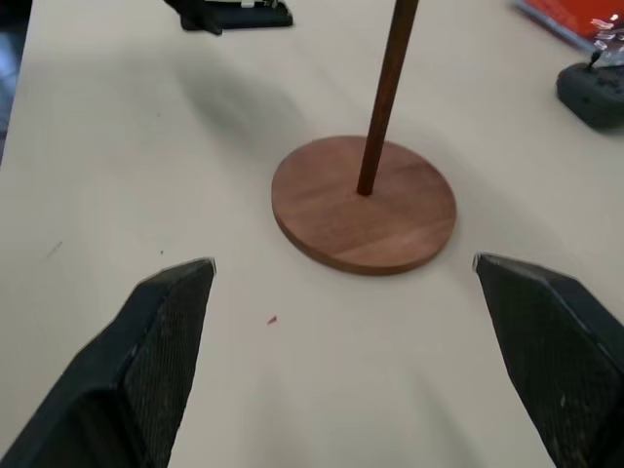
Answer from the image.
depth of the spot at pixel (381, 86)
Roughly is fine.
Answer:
~236 millimeters
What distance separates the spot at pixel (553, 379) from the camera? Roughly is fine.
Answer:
~70 millimeters
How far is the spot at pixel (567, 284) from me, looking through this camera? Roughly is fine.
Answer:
~72 millimeters
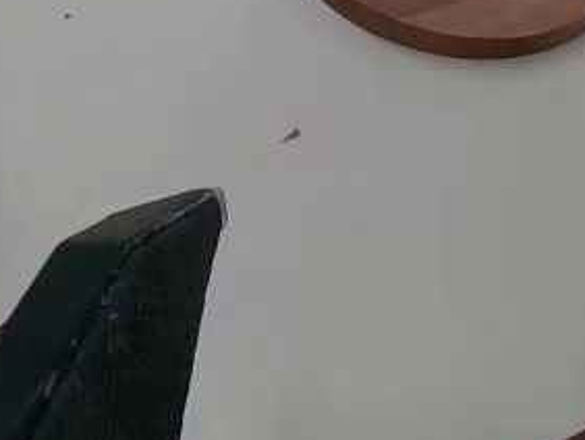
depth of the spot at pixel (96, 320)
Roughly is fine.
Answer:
~71 millimeters
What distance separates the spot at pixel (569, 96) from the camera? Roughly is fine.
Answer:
~282 millimeters
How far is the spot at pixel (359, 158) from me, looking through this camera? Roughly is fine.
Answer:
~267 millimeters
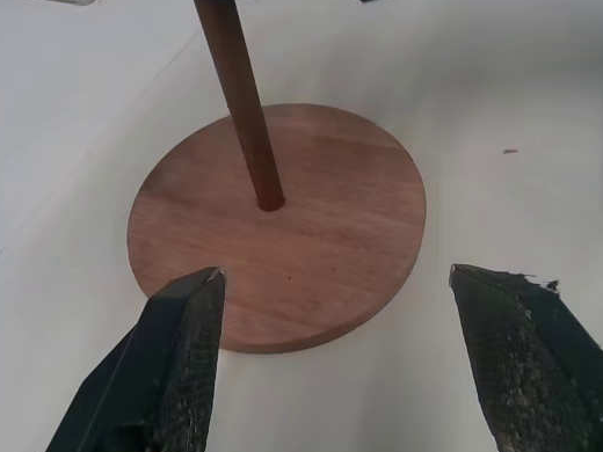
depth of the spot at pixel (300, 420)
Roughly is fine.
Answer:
~167 millimeters
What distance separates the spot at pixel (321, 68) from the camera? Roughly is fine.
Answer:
~294 millimeters
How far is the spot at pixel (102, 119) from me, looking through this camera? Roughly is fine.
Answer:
~296 millimeters
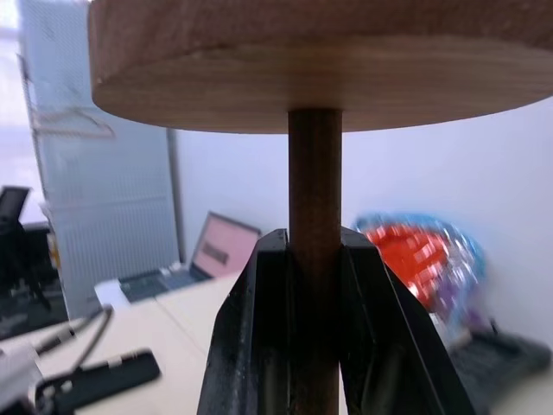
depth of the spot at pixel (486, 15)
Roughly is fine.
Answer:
~43 millimeters
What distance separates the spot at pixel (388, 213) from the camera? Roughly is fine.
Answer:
~733 millimeters
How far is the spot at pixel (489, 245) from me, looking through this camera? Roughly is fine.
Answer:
~596 millimeters
